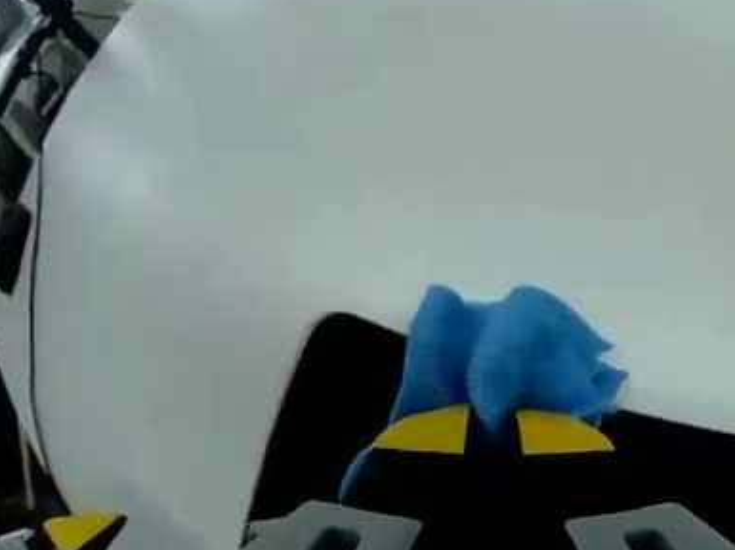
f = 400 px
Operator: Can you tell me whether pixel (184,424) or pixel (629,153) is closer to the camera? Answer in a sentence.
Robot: The closer one is pixel (629,153).
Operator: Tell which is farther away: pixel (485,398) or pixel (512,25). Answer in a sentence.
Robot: Pixel (512,25) is further away.
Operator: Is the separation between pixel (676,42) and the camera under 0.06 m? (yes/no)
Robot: no
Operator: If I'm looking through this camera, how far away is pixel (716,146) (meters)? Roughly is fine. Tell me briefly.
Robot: Estimated at 0.12 m.
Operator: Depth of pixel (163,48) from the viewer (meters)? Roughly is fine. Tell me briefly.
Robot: Estimated at 0.31 m.
